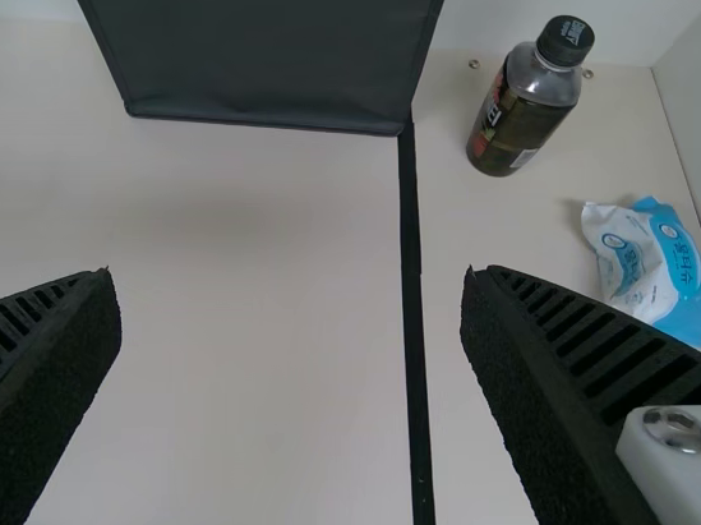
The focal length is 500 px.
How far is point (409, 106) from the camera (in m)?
0.505
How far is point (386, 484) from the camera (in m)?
0.395
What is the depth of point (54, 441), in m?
0.085
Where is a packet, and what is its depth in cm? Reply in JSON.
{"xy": [655, 271], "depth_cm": 42.0}
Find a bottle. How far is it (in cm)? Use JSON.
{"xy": [525, 110], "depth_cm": 43.0}
